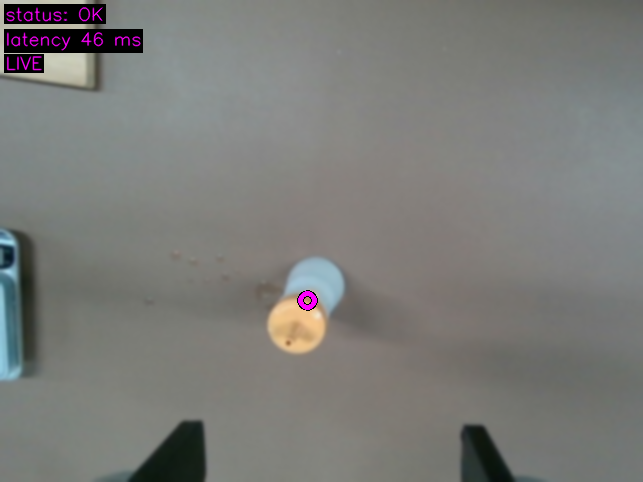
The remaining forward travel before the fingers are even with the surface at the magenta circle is 0.244m.
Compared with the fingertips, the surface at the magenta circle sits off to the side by 0.040m left.
